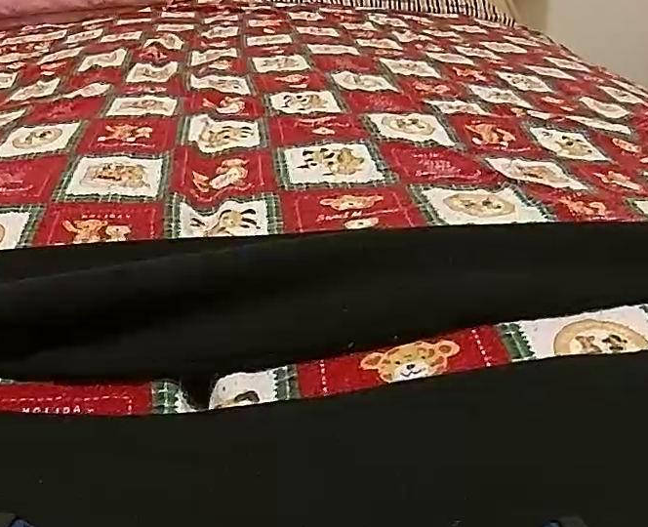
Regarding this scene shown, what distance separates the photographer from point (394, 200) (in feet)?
1.352

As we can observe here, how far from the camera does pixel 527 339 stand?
0.866ft

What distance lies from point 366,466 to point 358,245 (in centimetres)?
11.8

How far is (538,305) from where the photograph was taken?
280 millimetres

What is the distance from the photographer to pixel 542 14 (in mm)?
1814

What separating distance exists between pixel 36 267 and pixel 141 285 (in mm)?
95

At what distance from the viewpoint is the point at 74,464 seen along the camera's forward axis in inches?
8.12

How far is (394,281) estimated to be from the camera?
287 millimetres

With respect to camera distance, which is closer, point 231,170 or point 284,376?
point 284,376

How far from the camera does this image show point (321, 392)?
24.8 centimetres

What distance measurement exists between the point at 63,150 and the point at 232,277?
0.965 feet

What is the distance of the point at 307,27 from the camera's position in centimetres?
95.9

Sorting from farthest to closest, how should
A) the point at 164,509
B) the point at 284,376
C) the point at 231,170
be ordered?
the point at 231,170, the point at 284,376, the point at 164,509

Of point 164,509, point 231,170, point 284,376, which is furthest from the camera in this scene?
point 231,170

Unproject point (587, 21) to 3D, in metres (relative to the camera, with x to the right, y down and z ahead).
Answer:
(0.913, -0.854, 1.813)

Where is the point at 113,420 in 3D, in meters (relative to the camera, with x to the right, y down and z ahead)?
(-0.086, 0.063, 0.227)

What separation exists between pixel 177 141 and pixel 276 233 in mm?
188

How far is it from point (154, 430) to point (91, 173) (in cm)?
28.5

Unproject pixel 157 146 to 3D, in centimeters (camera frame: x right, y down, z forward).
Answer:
(-14.0, -10.2, 49.1)

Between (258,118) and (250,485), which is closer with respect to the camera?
(250,485)

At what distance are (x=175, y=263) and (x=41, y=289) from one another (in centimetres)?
6.7

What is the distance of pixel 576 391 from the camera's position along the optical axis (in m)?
0.234
